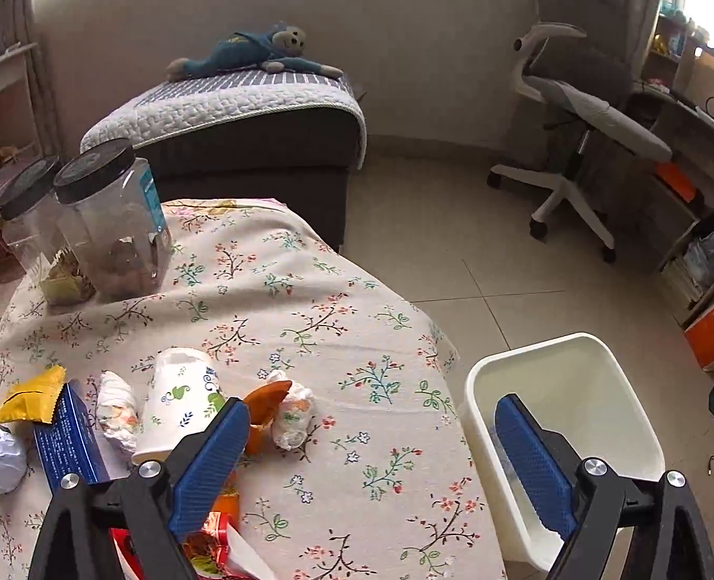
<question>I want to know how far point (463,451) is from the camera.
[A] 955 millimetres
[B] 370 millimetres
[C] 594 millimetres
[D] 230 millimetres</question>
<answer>[D]</answer>
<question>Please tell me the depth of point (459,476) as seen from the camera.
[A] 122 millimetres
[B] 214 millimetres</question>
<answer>[B]</answer>
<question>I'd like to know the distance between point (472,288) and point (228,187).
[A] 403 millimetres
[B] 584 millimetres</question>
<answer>[B]</answer>
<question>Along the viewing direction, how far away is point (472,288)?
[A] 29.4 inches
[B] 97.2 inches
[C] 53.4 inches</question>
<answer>[A]</answer>
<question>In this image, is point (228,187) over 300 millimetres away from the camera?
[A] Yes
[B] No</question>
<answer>[A]</answer>
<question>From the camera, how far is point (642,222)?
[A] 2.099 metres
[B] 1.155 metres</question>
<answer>[B]</answer>
